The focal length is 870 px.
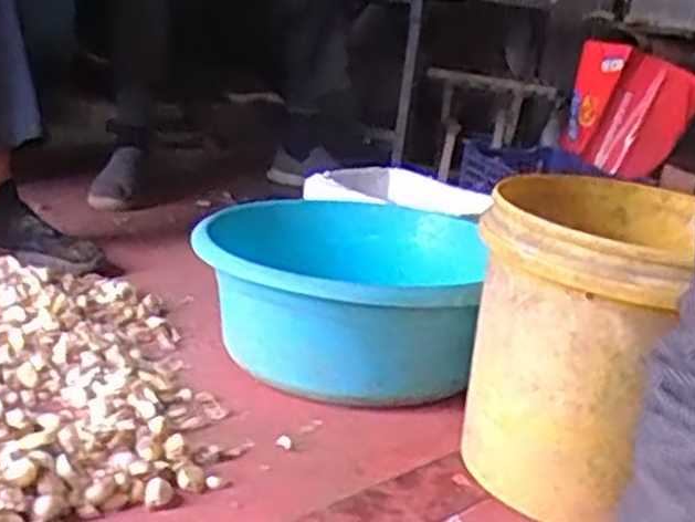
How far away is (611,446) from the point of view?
2.398ft

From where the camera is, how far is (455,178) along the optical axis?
2.07 m

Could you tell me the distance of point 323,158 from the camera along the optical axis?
79.00 inches

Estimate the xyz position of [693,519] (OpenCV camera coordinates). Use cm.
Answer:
(13.8, 10.3, 35.5)

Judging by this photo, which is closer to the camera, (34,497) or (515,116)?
(34,497)

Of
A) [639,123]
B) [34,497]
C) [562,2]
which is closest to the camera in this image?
[34,497]

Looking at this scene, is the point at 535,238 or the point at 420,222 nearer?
the point at 535,238

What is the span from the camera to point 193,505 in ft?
2.42

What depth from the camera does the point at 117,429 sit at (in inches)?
32.45

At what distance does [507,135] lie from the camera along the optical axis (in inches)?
81.71

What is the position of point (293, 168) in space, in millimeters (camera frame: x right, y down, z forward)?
(-131, -224, 2118)

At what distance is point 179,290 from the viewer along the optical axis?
4.192ft

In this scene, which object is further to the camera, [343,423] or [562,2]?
[562,2]

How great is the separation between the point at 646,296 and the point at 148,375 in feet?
1.75

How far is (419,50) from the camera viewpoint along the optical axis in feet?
6.22

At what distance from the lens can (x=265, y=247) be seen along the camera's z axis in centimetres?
106.2

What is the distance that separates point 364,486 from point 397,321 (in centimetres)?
17.2

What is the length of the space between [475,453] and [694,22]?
177.2cm

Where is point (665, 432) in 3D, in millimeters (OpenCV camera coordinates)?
(140, 76, 391)

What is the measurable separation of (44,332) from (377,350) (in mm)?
412

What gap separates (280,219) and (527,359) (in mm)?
482

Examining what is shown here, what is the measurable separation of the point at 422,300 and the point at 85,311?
46.1 centimetres

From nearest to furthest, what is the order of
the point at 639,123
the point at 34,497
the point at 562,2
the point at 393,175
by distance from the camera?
the point at 34,497 → the point at 393,175 → the point at 639,123 → the point at 562,2
